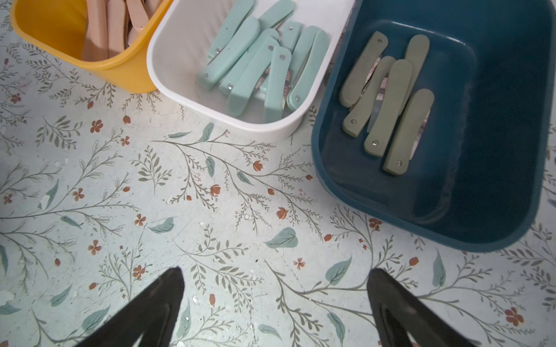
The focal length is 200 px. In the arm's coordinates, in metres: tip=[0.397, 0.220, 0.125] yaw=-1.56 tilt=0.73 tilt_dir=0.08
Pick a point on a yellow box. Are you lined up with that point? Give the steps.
Yellow box: at (126, 77)
Where the gripper would land if it went straight down: (283, 252)
Error right in the picture ≈ -0.168 m
Error up in the picture ≈ 0.170 m
Picture right, in the arm's axes = (cos(yaw), sin(yaw)) = (cos(-1.56), sin(-1.56)) = (0.011, -1.000)
Picture up, in the arm's axes = (-sin(yaw), cos(yaw)) = (1.000, 0.011)
Move = error right × picture right + error up × picture up = -0.168 × (0.011, -1.000) + 0.170 × (1.000, 0.011) = (0.168, 0.170) m
Target = tip + move = (0.397, 0.220) + (0.168, 0.170) = (0.565, 0.390) m
Distance to move = √(0.168² + 0.170²) = 0.239 m
Lined up (within 0.02 m)? 0.239 ≥ 0.02, so no
